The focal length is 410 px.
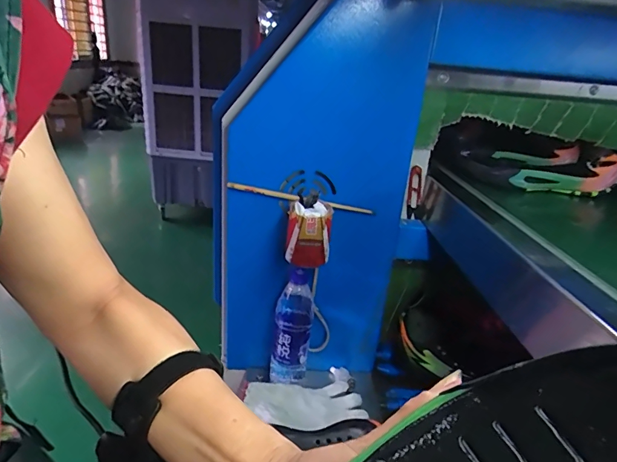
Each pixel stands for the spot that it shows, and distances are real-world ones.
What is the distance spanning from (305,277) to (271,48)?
1.221 ft

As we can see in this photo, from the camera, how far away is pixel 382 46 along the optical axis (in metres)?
0.603

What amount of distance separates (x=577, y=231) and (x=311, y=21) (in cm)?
54.6

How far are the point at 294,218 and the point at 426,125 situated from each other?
0.257 metres

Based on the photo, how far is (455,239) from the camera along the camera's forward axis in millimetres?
568

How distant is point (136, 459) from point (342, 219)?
0.509 m

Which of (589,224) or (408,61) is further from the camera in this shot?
(589,224)

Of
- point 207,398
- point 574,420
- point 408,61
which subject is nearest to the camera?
point 574,420

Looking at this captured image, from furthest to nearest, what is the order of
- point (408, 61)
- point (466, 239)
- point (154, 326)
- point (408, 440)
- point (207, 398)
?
point (408, 61) > point (466, 239) > point (154, 326) > point (207, 398) > point (408, 440)

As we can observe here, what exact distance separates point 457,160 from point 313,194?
0.271 m

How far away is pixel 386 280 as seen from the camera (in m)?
0.728

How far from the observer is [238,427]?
258mm

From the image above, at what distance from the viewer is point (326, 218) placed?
23.30 inches

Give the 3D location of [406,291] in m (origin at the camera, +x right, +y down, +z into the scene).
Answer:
(0.191, 0.119, 0.810)

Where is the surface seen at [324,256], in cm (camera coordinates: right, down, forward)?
(2.4, 3.8, 62.0)

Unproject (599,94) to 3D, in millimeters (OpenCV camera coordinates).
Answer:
(457, -216, 652)

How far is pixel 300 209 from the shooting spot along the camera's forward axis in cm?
59.7

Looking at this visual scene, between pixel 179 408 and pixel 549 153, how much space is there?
0.756 metres

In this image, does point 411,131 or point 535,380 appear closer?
point 535,380

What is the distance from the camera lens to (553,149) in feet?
2.431

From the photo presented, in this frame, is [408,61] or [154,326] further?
[408,61]

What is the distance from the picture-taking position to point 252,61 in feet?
2.293

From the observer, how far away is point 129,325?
316 mm
